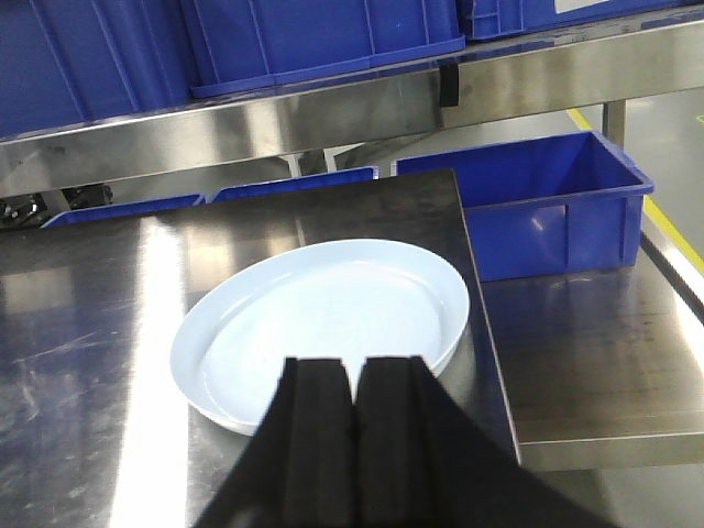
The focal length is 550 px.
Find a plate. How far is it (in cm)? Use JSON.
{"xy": [350, 301], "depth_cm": 37.5}
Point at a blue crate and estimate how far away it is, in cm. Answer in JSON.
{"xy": [553, 204], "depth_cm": 100.4}
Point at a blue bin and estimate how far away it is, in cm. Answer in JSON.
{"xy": [96, 59], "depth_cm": 59.1}
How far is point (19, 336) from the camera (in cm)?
42.5
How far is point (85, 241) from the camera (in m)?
0.58
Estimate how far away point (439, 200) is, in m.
0.49
